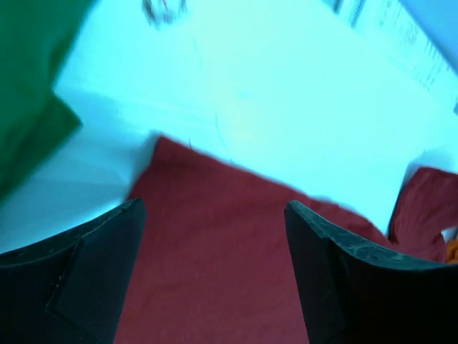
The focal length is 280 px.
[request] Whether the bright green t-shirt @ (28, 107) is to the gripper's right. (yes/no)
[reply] no
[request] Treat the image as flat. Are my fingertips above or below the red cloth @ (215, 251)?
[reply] above
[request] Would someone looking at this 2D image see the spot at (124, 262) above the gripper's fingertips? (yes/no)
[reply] no
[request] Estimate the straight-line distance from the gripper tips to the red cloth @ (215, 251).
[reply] 7.3 cm
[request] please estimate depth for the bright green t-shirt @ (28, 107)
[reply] 10.5 cm
